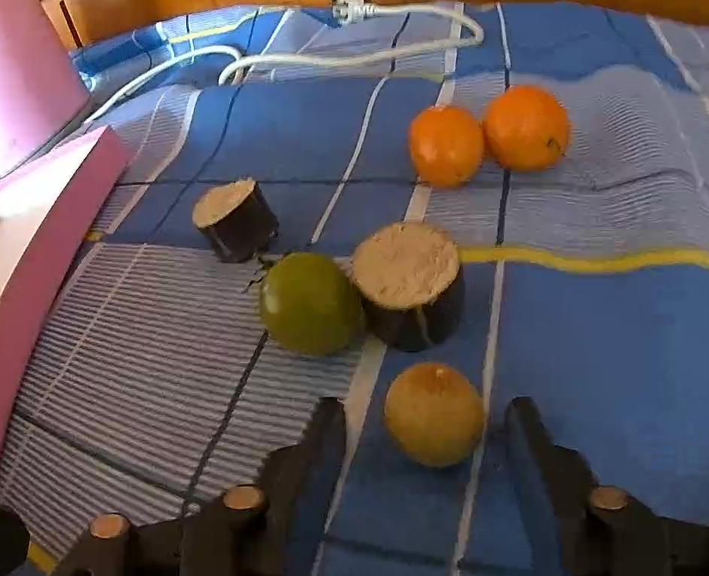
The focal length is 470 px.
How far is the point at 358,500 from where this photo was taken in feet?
0.38

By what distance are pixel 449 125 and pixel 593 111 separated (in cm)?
9.5

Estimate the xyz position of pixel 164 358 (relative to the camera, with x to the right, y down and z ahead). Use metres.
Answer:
(-0.074, 0.027, 0.168)

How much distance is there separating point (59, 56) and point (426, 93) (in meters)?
0.38

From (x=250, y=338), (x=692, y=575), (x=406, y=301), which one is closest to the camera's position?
(x=692, y=575)

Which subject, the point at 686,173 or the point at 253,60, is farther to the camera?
the point at 253,60

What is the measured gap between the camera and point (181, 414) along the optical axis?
149mm

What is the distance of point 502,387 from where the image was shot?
13.0cm

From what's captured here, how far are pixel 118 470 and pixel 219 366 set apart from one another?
54 mm

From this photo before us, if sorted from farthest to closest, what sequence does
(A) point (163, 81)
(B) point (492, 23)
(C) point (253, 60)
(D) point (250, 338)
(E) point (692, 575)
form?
(A) point (163, 81) → (B) point (492, 23) → (C) point (253, 60) → (D) point (250, 338) → (E) point (692, 575)

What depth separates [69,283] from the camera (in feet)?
0.71

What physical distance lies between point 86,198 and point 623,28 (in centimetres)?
39.7

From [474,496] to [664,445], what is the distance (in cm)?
5.6

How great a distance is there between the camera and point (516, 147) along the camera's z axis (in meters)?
0.18

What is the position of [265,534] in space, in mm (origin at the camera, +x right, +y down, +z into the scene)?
(-16, 41, 70)

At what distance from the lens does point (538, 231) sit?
170 millimetres

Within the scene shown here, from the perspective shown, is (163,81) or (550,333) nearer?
(550,333)

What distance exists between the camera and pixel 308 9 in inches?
15.72

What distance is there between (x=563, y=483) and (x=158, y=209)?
23.8 cm

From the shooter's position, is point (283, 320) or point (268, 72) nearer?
point (283, 320)

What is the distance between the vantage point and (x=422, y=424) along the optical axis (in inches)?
4.27

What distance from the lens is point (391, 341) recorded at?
14.7cm

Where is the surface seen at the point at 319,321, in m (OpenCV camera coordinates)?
(-0.011, 0.010, 0.139)
